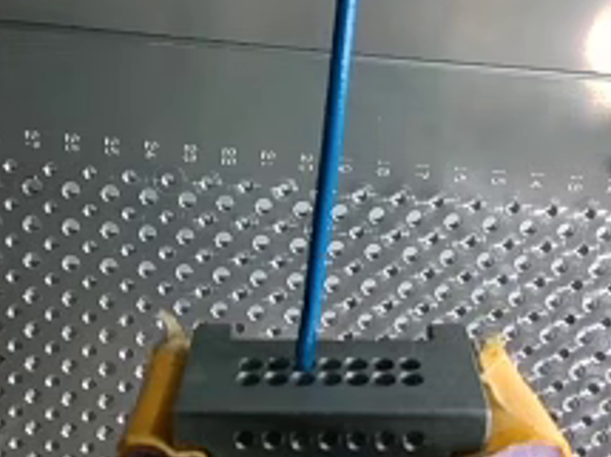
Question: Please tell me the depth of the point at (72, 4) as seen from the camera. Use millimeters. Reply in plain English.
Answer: In this image, the depth of the point at (72, 4) is roughly 419 mm.

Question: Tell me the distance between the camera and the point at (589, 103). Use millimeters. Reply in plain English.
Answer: Along the camera's viewing axis, the point at (589, 103) is 431 mm out.

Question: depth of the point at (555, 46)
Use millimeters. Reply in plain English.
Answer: In camera coordinates, the point at (555, 46) has a depth of 423 mm.

